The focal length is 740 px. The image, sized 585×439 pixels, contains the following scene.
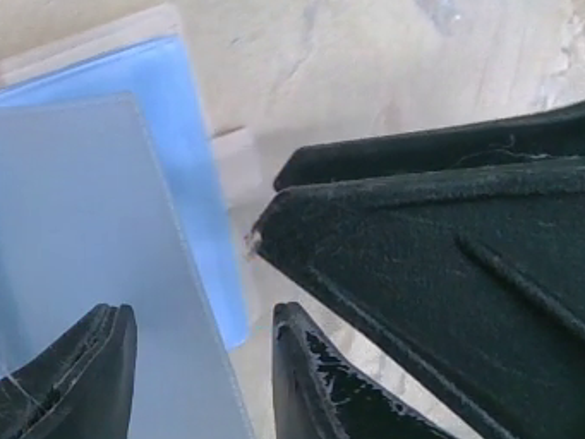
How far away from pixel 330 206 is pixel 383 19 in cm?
17.5

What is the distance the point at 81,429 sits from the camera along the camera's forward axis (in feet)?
0.310

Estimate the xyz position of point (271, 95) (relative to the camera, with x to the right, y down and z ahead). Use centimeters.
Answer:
(-0.7, -4.1, 24.2)

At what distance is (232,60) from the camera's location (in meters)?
0.228

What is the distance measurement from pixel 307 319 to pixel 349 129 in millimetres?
152

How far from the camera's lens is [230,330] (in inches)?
8.67

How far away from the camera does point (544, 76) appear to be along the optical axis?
0.395 m

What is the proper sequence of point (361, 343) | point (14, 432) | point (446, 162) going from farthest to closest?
point (361, 343)
point (446, 162)
point (14, 432)

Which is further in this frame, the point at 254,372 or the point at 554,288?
the point at 254,372

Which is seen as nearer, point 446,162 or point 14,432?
point 14,432

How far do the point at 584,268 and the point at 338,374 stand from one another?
0.050m

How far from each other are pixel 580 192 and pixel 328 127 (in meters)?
0.150

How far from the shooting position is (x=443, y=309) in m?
0.130

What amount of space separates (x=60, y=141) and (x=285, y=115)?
4.59 inches

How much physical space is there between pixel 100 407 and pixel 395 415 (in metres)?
0.044

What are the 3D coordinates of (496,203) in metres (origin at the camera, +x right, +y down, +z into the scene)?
(0.034, -0.003, 0.126)

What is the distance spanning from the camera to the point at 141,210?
13.9 centimetres

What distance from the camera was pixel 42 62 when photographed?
179 millimetres

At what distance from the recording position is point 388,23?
287mm

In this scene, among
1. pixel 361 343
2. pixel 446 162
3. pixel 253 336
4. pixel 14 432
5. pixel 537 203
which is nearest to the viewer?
pixel 14 432

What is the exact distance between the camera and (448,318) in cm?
13.0

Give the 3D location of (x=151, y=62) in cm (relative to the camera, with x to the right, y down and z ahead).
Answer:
(-3.7, -4.1, 18.9)

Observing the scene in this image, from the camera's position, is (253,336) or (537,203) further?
(253,336)
